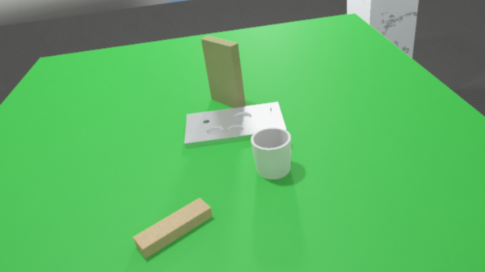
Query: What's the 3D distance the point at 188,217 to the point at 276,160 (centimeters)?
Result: 18.2 cm.
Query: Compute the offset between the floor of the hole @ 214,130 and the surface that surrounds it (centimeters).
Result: 0.6 cm.
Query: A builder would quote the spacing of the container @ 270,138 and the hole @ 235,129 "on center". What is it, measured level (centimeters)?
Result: 15.2 cm.
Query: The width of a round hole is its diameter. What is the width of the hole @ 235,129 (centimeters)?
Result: 3.7 cm.
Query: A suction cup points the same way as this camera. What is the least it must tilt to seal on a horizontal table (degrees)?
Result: 57 deg.
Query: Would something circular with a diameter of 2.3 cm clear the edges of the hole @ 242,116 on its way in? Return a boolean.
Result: True
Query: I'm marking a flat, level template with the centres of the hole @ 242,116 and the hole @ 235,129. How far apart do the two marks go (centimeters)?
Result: 5.4 cm.
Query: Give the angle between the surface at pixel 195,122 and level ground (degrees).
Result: 0 deg.
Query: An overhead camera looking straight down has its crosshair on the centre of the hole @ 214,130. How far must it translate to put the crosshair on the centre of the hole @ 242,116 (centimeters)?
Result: 7.6 cm.
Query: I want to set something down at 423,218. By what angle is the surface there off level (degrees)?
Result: 0 deg.
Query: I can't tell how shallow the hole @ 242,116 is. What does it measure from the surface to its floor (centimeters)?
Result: 0.5 cm.
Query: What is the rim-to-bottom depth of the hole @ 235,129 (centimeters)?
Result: 0.4 cm.
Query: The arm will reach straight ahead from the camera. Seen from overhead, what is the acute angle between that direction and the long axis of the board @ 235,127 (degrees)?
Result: 90 deg.
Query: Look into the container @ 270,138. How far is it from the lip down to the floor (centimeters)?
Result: 6.8 cm.
